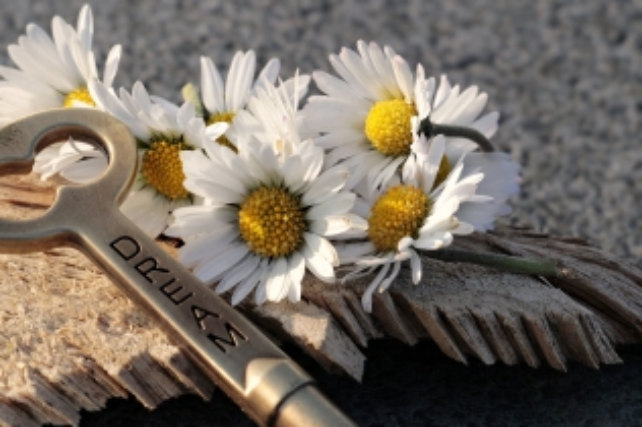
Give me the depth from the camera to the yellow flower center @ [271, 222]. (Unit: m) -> Somewhere near 0.206 meters.
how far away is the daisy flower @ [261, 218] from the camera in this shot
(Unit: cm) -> Roughly 20.6 centimeters from the viewpoint.
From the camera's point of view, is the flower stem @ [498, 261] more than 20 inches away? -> no
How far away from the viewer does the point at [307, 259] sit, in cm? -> Approximately 20.5 centimeters.
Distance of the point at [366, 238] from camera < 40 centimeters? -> yes
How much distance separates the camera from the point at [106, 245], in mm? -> Maybe 208 millimeters.
